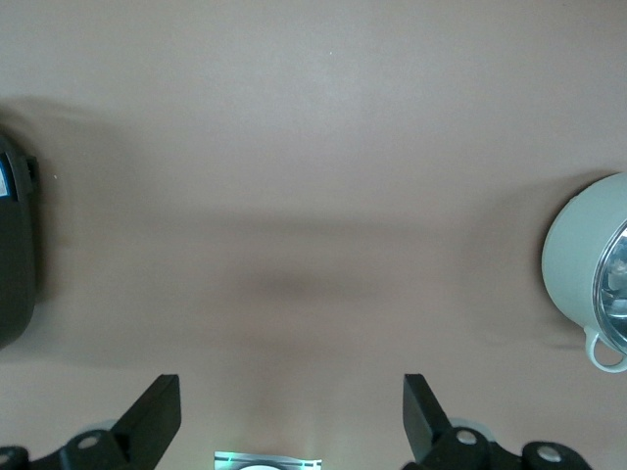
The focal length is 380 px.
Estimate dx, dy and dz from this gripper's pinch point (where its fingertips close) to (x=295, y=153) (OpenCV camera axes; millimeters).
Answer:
(-20, -185, 380)

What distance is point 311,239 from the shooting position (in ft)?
1.900

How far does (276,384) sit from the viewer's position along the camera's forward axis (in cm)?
65.2

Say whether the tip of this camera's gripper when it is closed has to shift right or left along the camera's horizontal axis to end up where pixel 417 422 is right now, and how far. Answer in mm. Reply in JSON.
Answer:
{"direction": "right", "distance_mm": 46}

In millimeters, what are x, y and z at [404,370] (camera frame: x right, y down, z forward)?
(149, 223, 643)

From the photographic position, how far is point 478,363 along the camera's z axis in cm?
63.9

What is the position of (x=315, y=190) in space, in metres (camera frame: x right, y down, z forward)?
(-0.001, -0.072, 0.558)

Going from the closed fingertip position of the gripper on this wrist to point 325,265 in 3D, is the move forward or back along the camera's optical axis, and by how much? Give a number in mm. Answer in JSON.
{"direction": "forward", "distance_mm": 427}

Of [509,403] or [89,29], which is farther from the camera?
[509,403]

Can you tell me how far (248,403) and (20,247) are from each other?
0.426 meters

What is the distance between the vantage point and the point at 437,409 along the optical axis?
12.1 cm

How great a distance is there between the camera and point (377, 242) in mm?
580

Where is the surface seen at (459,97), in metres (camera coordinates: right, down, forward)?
(0.198, -0.196, 0.521)

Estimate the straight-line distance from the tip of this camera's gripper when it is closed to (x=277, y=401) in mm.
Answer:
549

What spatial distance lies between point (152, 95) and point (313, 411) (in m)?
0.570

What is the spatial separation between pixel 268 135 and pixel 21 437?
2.328 ft

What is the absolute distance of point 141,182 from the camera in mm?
557

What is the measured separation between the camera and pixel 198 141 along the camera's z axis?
1.770ft

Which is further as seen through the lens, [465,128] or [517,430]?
[517,430]

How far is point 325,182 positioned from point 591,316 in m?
0.398

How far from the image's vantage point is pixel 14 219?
0.499 metres

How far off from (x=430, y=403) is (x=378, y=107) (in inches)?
18.50

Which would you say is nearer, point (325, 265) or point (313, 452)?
point (325, 265)

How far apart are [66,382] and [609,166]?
0.937m

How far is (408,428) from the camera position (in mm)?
158
